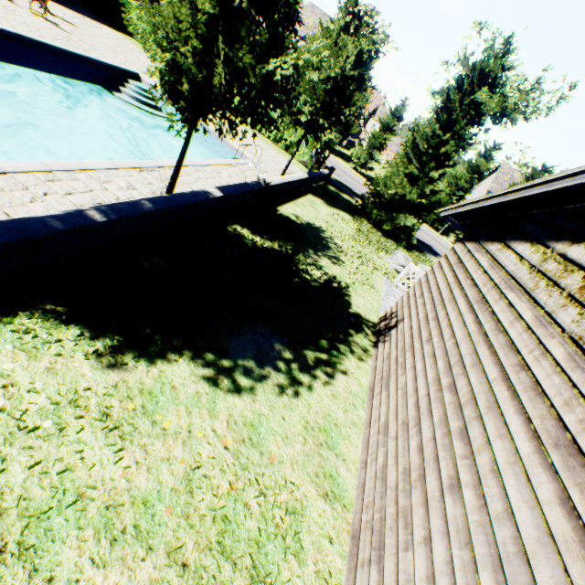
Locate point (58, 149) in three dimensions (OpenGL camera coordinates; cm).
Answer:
(-813, 498, -1019)

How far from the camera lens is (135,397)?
3793mm

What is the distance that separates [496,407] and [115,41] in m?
25.5

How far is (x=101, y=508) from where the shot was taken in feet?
9.46

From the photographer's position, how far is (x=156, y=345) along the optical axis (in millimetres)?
4484

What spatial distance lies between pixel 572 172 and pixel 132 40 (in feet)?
91.2

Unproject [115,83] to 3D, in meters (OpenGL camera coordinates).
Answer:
(-8.63, 10.19, -14.27)

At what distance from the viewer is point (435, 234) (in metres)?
33.9

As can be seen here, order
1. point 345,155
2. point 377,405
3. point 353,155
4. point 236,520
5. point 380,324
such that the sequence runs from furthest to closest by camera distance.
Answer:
point 345,155 → point 353,155 → point 380,324 → point 377,405 → point 236,520

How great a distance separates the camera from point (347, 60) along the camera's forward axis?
37.7 ft

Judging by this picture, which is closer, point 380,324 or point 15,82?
point 380,324

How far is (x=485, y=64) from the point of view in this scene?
13633 mm

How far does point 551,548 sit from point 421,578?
1260 mm

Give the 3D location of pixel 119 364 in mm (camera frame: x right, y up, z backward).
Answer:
(-2358, -977, -3982)

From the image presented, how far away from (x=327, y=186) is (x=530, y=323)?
61.1 ft

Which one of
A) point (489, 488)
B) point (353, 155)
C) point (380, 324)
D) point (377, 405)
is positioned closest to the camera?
point (489, 488)

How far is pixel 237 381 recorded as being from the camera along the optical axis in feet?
15.8

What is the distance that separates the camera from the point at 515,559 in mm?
2240

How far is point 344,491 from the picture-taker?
441 centimetres

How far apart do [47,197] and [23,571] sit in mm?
5631

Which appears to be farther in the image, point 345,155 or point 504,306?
point 345,155

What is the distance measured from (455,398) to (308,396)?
2456mm

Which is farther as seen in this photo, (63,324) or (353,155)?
(353,155)
